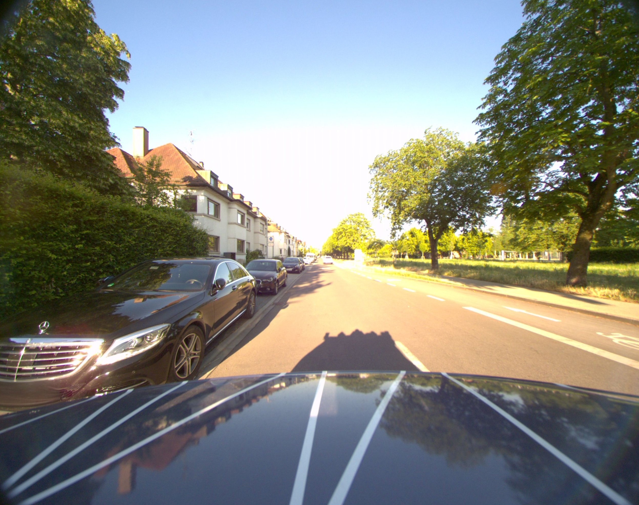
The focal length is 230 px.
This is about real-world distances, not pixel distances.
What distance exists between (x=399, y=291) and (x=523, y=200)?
593 centimetres

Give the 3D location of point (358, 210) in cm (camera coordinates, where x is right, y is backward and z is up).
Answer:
(969, -5703, 1024)

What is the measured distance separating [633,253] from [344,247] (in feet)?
166

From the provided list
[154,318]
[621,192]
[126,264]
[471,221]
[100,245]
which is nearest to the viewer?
[154,318]

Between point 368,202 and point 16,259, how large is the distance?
716 inches

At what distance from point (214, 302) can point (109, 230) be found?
5218mm

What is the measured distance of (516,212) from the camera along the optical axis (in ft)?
28.7

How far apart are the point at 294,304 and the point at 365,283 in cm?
583

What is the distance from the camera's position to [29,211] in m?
4.71

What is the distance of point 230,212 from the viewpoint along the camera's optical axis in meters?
23.3

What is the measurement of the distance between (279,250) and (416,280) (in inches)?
1601

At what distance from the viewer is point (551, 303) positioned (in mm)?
6547

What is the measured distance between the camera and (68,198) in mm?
5373

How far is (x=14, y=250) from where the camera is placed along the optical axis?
454 cm

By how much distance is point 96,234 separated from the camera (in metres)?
6.20

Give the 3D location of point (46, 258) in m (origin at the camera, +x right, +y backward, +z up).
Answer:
(-5.85, -5.14, -0.12)

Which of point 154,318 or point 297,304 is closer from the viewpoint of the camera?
point 154,318

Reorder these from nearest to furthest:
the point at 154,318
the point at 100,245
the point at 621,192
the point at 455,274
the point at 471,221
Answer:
the point at 154,318, the point at 100,245, the point at 621,192, the point at 455,274, the point at 471,221

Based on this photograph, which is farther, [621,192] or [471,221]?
[471,221]

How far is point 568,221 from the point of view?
10.1 meters

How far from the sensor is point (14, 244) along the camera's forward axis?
180 inches

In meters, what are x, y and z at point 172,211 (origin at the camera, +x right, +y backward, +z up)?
(-7.26, -11.73, 2.02)
